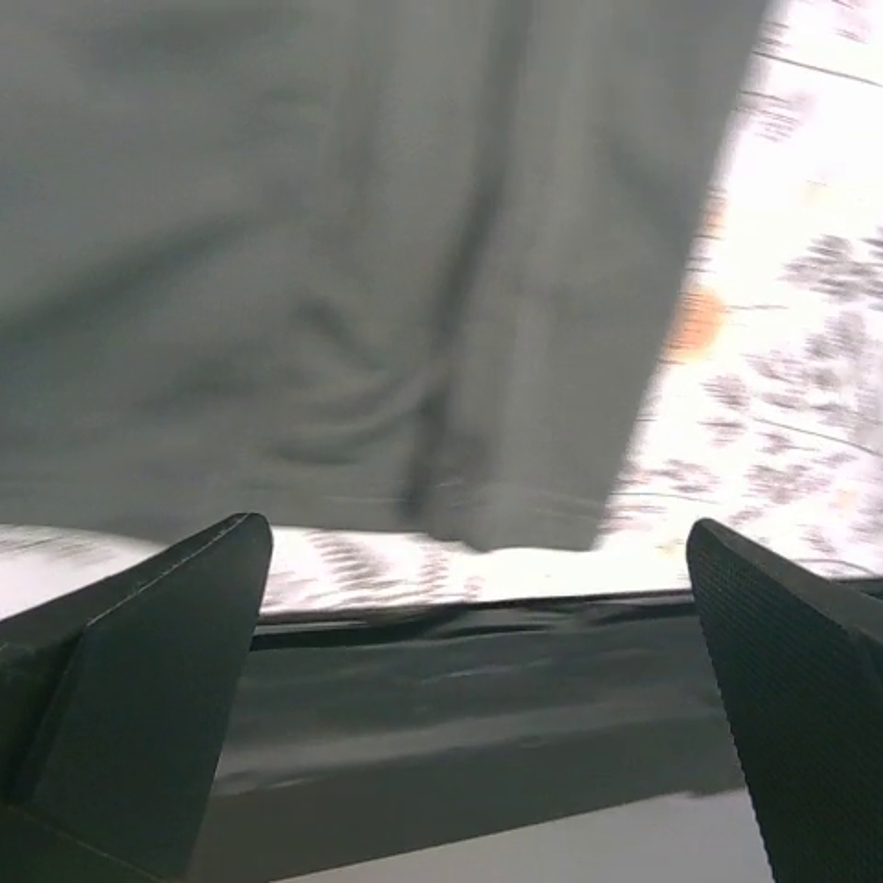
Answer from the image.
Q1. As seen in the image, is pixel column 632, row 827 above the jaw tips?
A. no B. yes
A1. A. no

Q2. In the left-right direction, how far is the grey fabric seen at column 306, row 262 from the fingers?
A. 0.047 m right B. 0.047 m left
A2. B. 0.047 m left

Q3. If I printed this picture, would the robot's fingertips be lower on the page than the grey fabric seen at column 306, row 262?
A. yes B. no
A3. A. yes

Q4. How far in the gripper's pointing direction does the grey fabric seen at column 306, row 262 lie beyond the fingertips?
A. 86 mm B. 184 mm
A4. A. 86 mm

